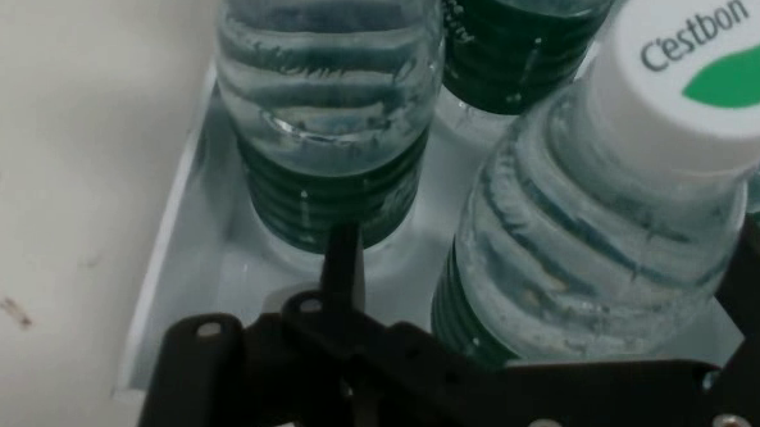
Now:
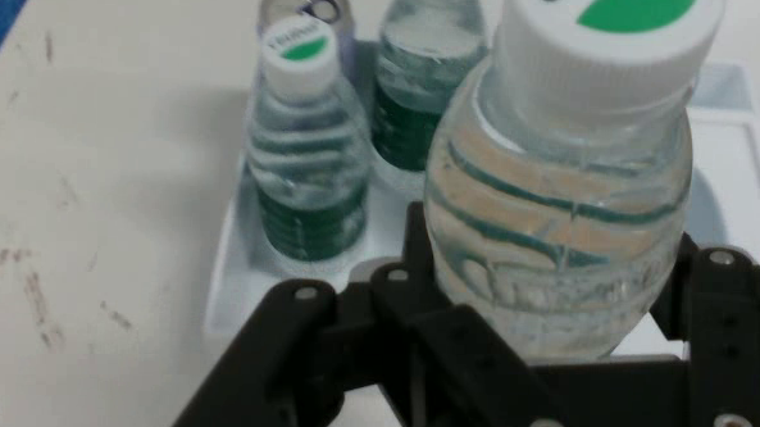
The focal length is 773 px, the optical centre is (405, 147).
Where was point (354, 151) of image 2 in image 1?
[416, 77]
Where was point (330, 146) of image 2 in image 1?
[372, 64]
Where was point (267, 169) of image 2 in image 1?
[246, 97]
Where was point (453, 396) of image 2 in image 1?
on the gripper
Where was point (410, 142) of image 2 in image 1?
[497, 66]
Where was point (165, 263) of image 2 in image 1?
[96, 225]
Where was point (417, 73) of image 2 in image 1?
out of view
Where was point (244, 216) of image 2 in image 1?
[215, 165]
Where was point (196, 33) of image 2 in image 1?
out of view
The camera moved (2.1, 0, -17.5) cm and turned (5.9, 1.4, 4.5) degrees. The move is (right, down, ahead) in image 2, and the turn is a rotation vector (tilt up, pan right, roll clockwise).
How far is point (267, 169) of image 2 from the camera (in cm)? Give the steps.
In image 1: (246, 97)
Lens distortion: small
Corrected for the turn = (246, 97) rotated by (-5.9, -1.4, -4.5) degrees = (226, 190)
Parallax in x = 226 − 267 = -41 px
Pixels from centre = 226 − 405 = -179 px
Depth = (focal length × move right − pixels from centre × move ahead) / parallax = (773 × 2.1 − (-179) × (-17.5)) / (-41) = (1623.3 − 3132.5) / (-41) = -1509.2 / (-41) = 36.8 cm
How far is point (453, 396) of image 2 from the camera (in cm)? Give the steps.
In image 1: it moves with the camera, so can't triangulate
Depth by eye ≈ 10.9 cm
